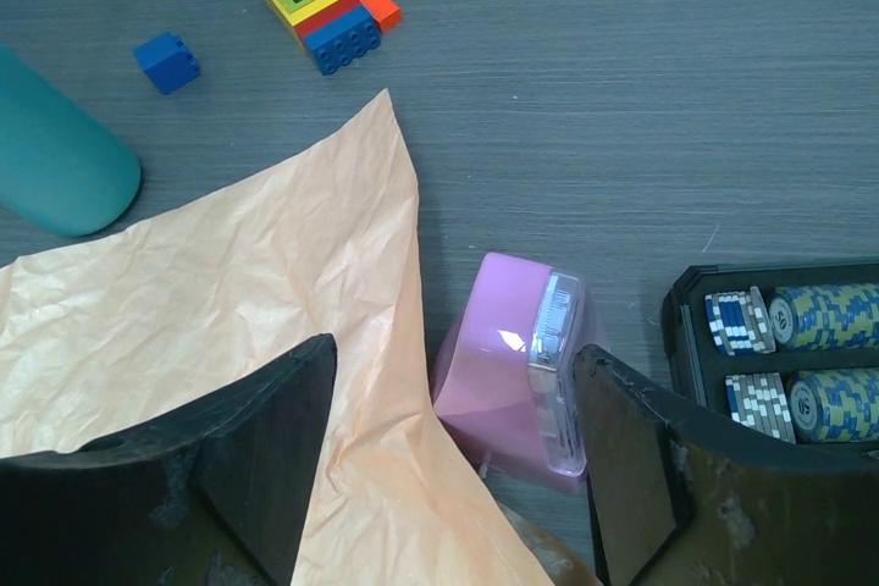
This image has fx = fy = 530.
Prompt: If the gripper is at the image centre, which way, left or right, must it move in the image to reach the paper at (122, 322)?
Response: left

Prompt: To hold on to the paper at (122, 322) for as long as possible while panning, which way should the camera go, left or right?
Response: left

